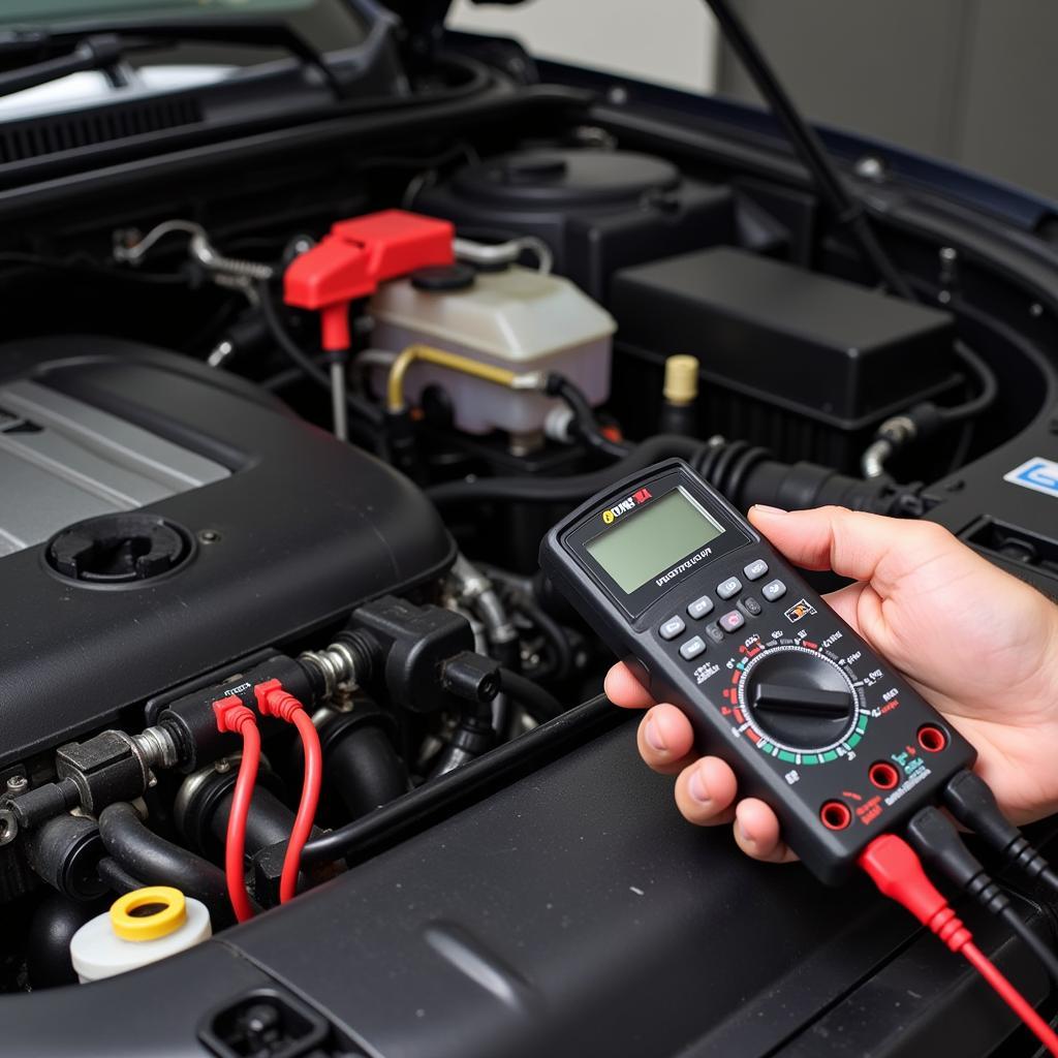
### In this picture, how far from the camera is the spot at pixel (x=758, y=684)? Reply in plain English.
That's 89.6 centimeters.

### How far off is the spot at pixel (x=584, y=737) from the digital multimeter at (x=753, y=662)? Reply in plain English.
About 11.5 centimeters, straight-line.

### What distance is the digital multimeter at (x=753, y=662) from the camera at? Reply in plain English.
Estimated at 90.3 centimeters.

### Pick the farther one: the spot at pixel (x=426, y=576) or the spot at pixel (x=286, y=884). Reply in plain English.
The spot at pixel (x=426, y=576) is more distant.

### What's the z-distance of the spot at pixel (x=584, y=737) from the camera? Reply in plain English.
Roughly 98.6 centimeters.

